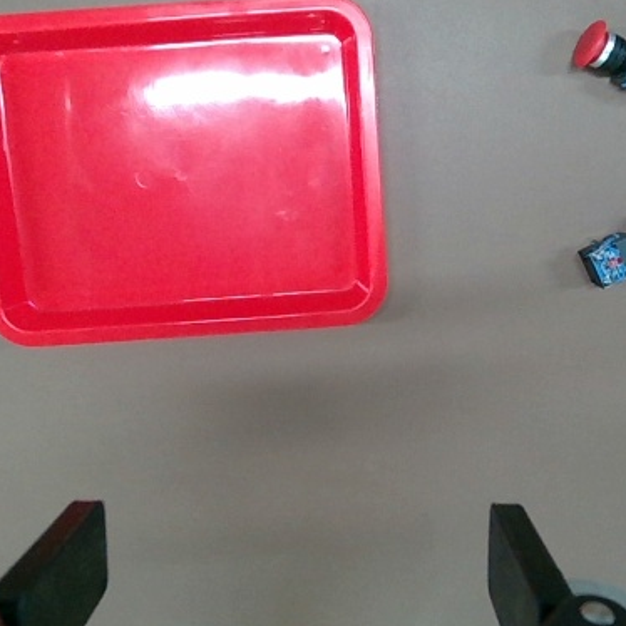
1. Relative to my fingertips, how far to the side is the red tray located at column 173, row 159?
Left by 13.0 centimetres
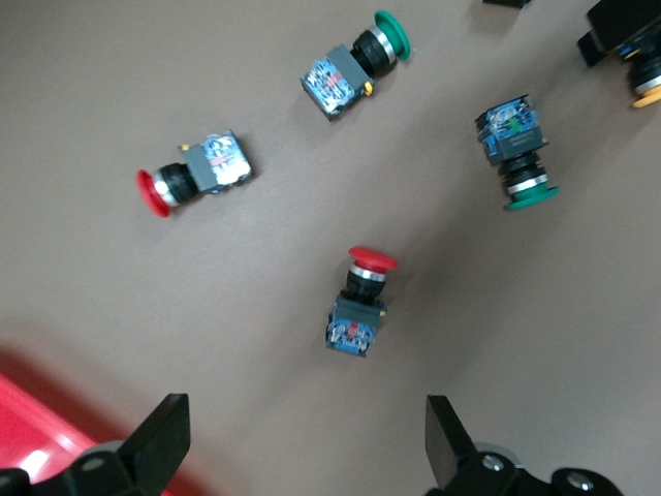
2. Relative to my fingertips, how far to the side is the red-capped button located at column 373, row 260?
Right by 3.9 centimetres
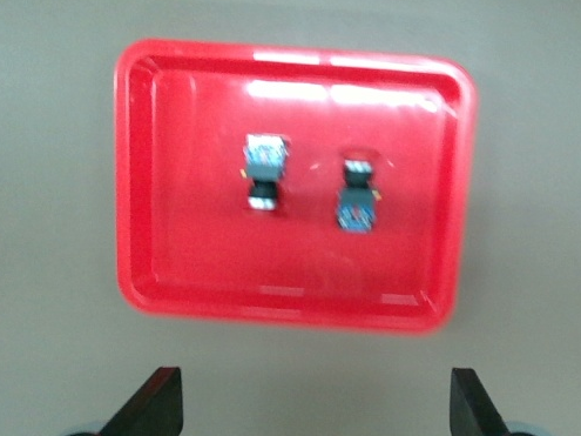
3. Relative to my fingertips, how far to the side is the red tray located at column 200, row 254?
Left by 14.0 centimetres
